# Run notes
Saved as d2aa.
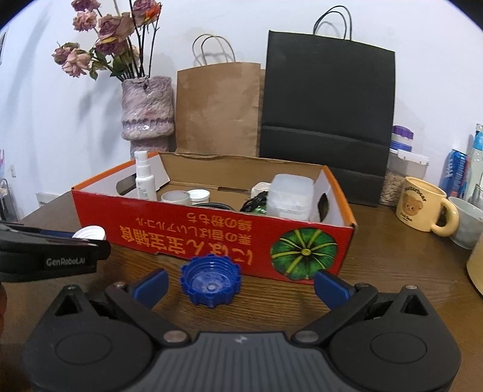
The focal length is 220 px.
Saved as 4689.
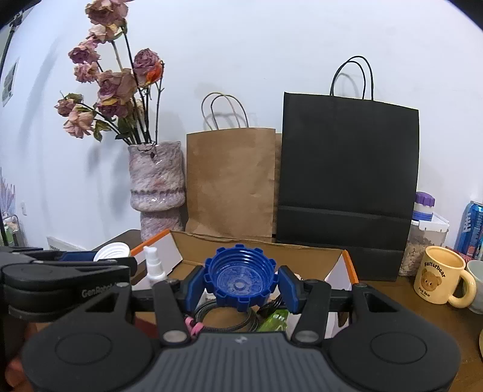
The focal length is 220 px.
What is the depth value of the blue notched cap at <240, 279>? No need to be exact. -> Roughly 6 inches.
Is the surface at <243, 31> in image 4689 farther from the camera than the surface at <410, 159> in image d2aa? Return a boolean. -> True
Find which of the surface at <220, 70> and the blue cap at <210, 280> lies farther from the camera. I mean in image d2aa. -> The surface at <220, 70>.
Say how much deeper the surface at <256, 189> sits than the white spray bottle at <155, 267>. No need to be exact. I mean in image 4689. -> Roughly 6 inches.
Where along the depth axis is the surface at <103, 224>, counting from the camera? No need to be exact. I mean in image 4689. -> Roughly 28 inches.
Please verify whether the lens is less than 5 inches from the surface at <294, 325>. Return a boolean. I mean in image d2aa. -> False
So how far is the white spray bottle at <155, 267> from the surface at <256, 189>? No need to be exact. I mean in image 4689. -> Roughly 10 inches.
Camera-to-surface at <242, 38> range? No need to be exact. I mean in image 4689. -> Roughly 16 inches.
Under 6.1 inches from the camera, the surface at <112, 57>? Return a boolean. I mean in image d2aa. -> False
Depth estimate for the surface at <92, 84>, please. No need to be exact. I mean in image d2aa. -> Roughly 21 inches.
